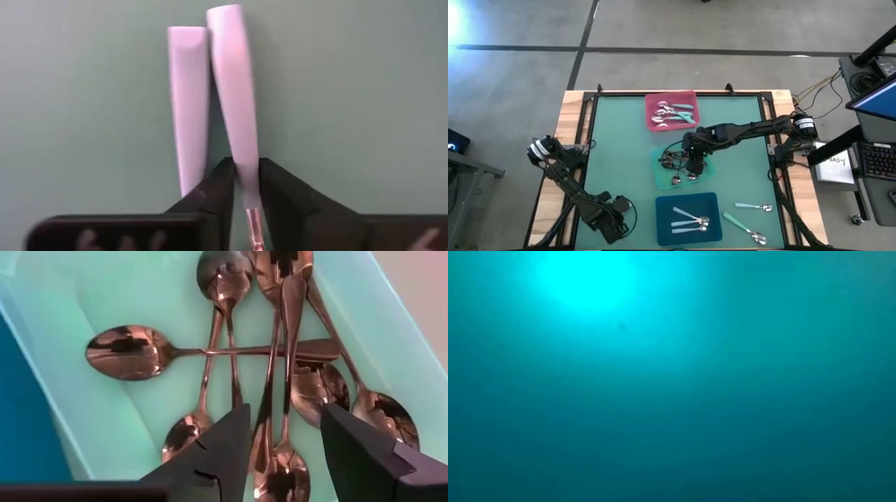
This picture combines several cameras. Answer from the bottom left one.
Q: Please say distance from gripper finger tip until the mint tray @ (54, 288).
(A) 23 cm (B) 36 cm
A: A
